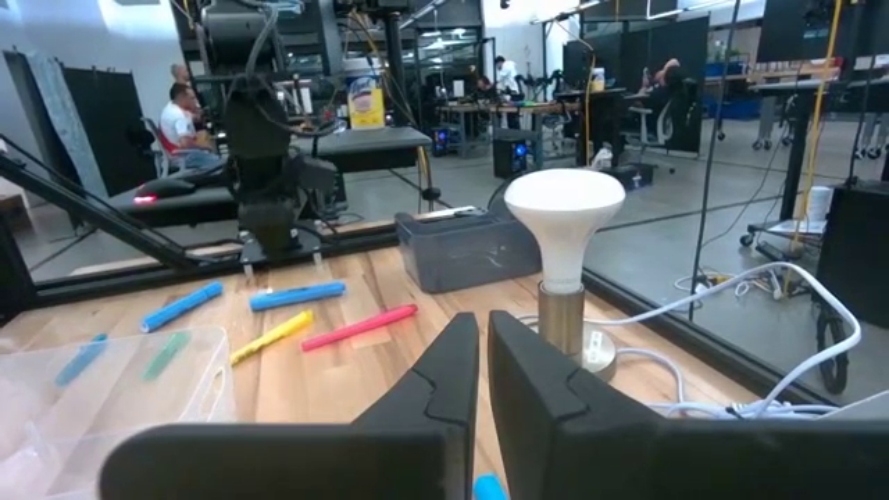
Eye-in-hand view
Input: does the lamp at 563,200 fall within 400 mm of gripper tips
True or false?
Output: true
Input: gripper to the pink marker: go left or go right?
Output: left
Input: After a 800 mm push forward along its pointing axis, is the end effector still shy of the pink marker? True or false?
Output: false
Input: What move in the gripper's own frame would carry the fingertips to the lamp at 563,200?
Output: 81 mm right / 26 mm down / 232 mm forward
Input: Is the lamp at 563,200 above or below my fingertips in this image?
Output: above
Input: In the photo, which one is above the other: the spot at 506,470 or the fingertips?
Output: the fingertips
